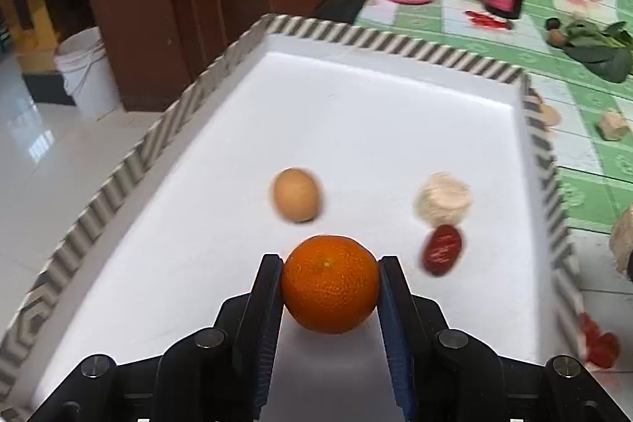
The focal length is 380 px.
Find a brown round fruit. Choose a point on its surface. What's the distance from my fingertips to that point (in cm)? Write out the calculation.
Where the fingertips would meet: at (327, 277), depth ≈ 13.1 cm
Brown round fruit: at (296, 194), depth ≈ 18.8 cm
Ahead = object depth - fingertip depth = 18.8 - 13.1 = 5.7 cm
Right of the fingertips ≈ -1.6 cm
Down from the fingertips ≈ -2.6 cm
Straight-line distance = √(ahead² + right² + down²) = √(5.7² + (-1.6)² + (-2.6)²) = 6.5 cm
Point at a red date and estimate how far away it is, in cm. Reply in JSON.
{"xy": [441, 248], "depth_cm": 17.7}
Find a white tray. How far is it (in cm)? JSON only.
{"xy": [383, 95], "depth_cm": 28.6}
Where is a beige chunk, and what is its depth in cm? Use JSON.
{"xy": [443, 196], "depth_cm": 19.7}
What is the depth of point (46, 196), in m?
1.224
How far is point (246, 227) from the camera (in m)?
0.196
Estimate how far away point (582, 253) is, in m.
0.190
